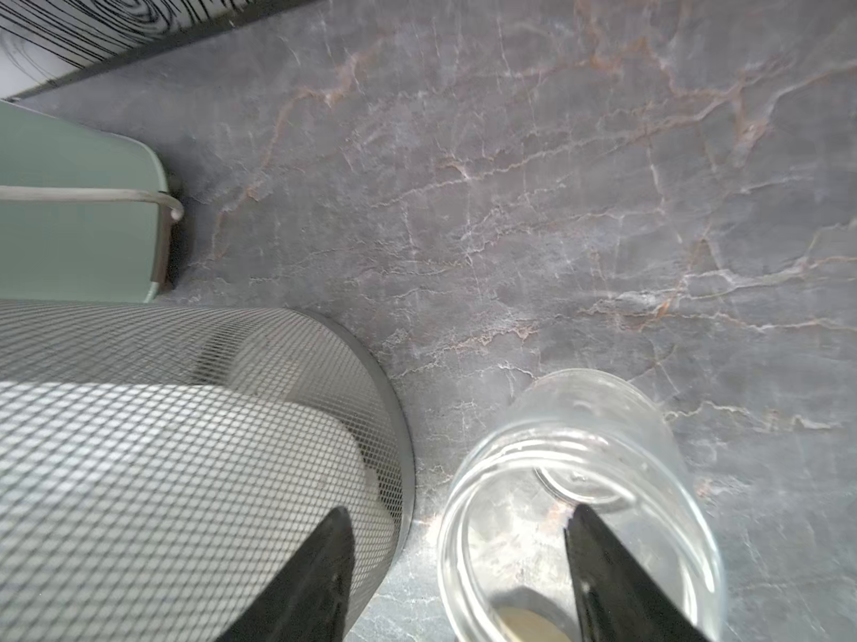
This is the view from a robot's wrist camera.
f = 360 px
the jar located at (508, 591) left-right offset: Right by 2.8 cm.
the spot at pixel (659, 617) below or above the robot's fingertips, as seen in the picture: Below.
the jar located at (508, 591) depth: 21.9 cm.
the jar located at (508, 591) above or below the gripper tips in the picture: Below.
